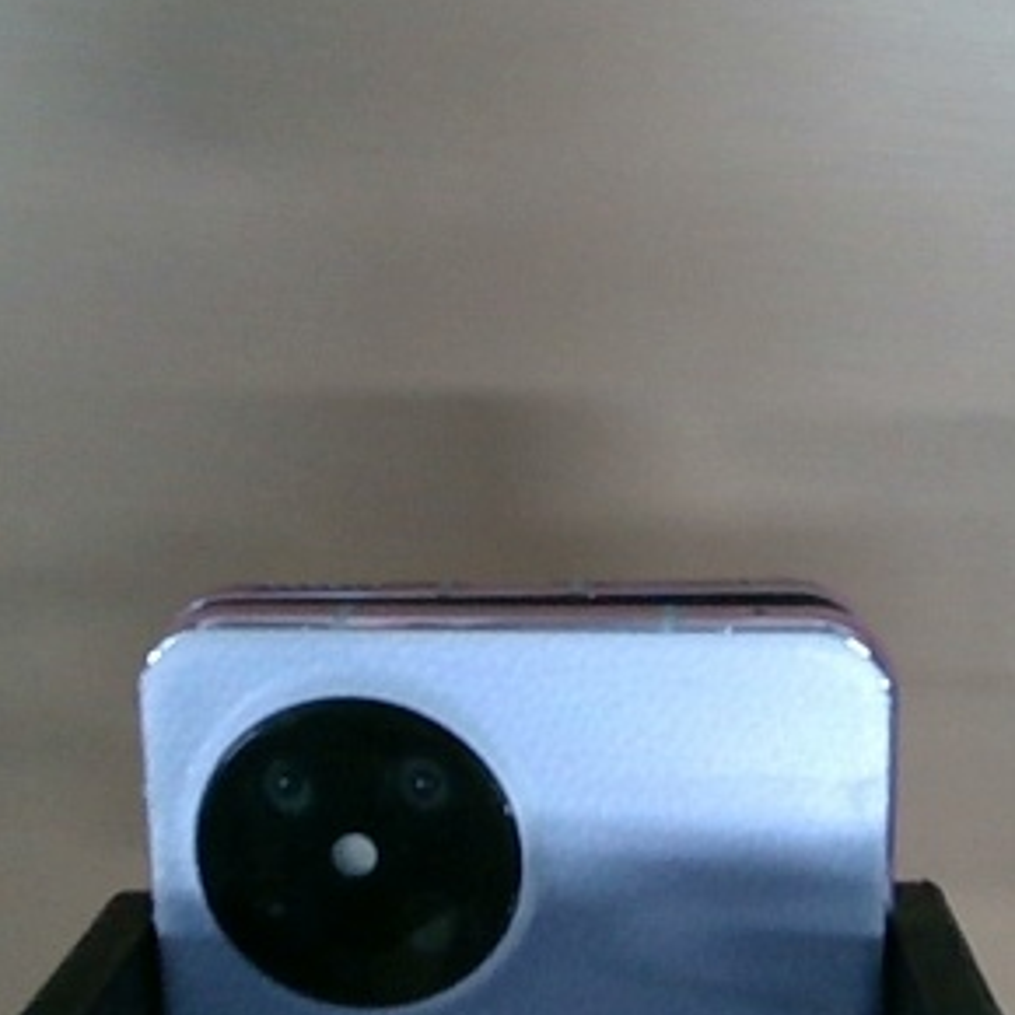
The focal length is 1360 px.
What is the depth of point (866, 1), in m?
0.206
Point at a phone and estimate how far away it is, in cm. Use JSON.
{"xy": [519, 866], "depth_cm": 12.8}
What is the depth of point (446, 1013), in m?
0.132
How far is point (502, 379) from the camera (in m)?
0.227
